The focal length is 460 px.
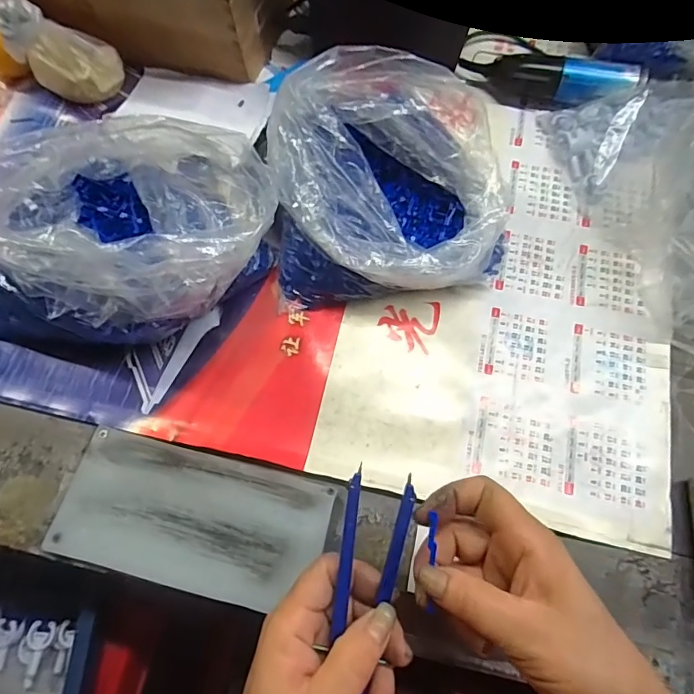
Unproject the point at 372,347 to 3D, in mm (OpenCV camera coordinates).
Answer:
(21, 0, 397)

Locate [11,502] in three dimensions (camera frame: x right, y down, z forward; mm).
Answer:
(-257, 119, 356)

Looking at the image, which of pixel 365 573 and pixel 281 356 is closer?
pixel 365 573

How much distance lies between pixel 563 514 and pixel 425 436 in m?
0.115

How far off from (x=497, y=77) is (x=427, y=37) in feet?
0.275

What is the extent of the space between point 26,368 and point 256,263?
0.212 meters

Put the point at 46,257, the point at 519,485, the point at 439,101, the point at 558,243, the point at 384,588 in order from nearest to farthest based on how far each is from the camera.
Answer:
the point at 384,588 → the point at 46,257 → the point at 519,485 → the point at 439,101 → the point at 558,243

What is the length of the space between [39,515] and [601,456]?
43.5 cm

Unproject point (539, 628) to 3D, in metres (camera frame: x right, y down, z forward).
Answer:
(0.088, 0.128, 0.212)

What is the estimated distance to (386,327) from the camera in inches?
15.87

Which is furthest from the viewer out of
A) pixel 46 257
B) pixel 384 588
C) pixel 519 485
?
pixel 519 485

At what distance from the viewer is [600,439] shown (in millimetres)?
367

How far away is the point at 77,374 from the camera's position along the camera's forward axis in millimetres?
389

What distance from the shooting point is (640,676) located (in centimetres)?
21.1

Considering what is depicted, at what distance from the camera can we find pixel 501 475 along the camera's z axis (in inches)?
14.06

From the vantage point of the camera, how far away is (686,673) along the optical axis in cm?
31.1

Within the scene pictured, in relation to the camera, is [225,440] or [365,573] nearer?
[365,573]

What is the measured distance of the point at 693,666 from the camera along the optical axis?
0.312m

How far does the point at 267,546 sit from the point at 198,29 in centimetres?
47.5

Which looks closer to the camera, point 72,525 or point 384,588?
point 384,588

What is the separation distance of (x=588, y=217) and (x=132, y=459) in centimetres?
45.1

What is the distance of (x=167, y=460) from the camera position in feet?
1.171

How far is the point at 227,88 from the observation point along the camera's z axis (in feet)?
1.594
